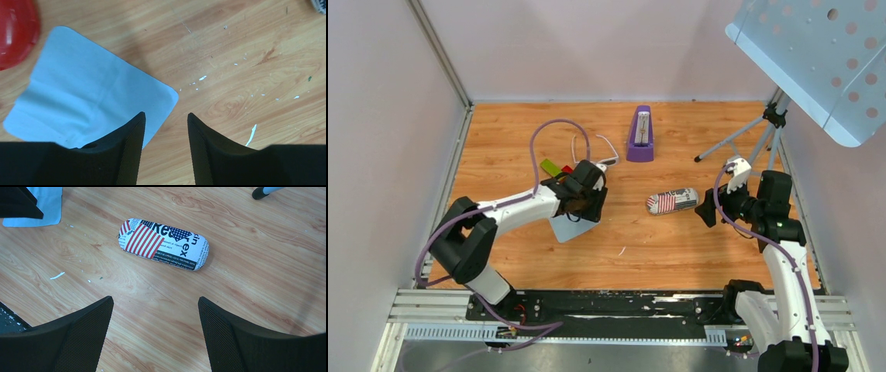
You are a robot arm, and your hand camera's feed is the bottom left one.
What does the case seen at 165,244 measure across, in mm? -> About 60 mm, judging by the image.
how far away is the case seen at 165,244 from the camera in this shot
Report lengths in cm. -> 27.0 cm from the camera.
